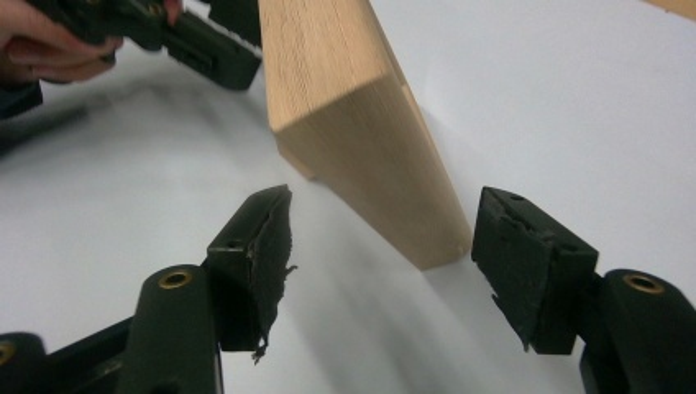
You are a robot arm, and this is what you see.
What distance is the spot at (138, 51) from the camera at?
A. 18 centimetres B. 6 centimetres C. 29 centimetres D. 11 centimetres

C.

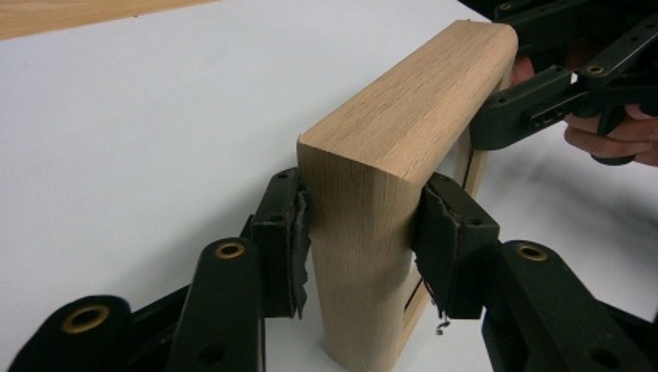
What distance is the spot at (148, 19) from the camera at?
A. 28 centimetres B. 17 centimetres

A.

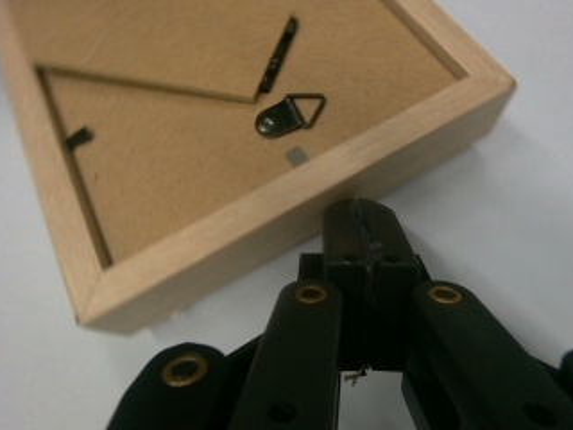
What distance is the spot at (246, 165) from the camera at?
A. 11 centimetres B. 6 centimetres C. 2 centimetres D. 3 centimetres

A.

